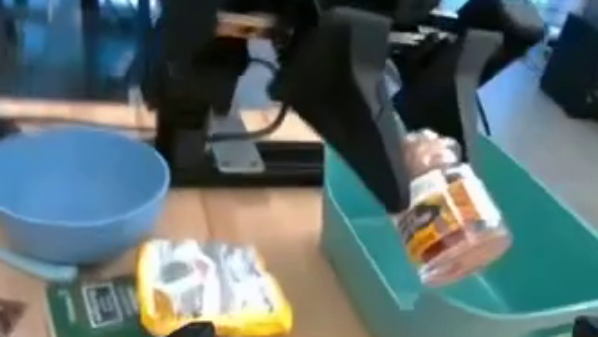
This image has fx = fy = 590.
the small jar physical width: 0.038 metres
the small jar span: 0.064 metres
the small jar observed depth: 0.236 metres
